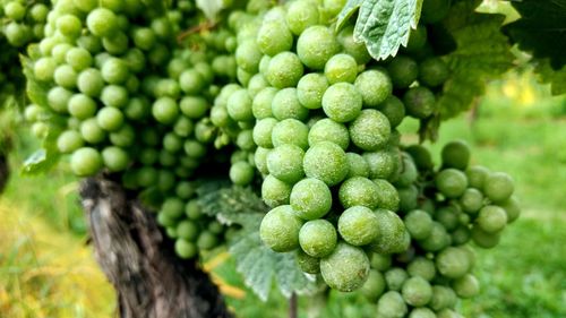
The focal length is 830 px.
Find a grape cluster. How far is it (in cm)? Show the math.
Location: (442, 233)
Edge pixels: (399, 315), (478, 165)
Apparent size = sqrt((478 - 399)^2 + (315 - 165)^2) = 170 px
True size: about 5.9 cm
Depth = focal length * true size / apparent size = 830 * 5.9 / 170 = 28.8 cm
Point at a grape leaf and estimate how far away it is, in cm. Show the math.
Location: (250, 241)
Edge pixels: (207, 180), (291, 293)
Apparent size = sqrt((291 - 207)^2 + (293 - 180)^2) = 141 px
True size: about 5.5 cm
Depth = focal length * true size / apparent size = 830 * 5.5 / 141 = 32.4 cm
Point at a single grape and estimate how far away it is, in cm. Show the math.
Location: (345, 268)
Edge pixels: (324, 280), (367, 256)
Apparent size = sqrt((367 - 324)^2 + (280 - 256)^2) = 49 px
True size: about 1.3 cm
Depth = focal length * true size / apparent size = 830 * 1.3 / 49 = 22.0 cm
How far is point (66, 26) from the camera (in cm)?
30.2
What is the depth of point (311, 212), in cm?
22.5
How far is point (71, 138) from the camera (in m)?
0.31
